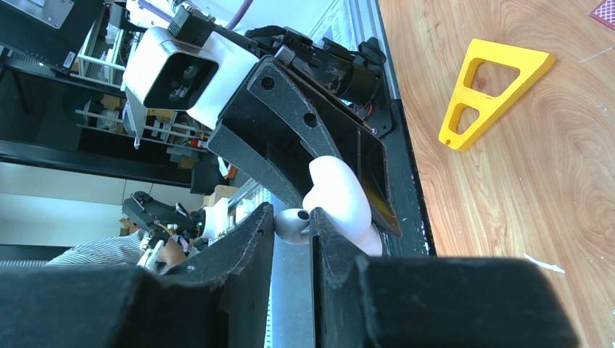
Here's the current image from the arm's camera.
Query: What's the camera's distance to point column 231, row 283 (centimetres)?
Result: Roughly 6.5 cm.
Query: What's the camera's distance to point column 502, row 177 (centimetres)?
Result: Roughly 33.1 cm.
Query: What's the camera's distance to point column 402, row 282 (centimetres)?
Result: Roughly 3.2 cm.
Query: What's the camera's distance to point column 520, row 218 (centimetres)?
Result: Roughly 30.9 cm.
